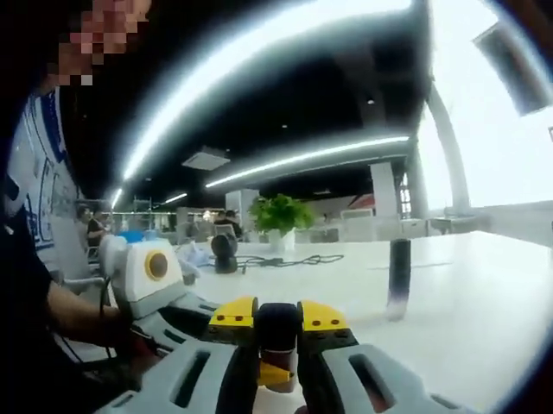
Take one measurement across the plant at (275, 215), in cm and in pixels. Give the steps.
True size ~ 29.8 cm
Opposite edges: (254, 218), (311, 211)
Apparent size = sqrt((311 - 254)**2 + (218 - 211)**2) = 57 px
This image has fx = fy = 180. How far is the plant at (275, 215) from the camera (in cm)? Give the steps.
Depth = focal length * true size / apparent size = 180 * 29.8 / 57 = 94.1 cm
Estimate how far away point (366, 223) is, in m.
1.316
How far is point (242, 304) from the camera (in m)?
0.089
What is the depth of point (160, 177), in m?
4.190
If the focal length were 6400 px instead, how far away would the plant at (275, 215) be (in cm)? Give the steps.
Depth = focal length * true size / apparent size = 6400 * 29.8 / 57 = 3346.0 cm
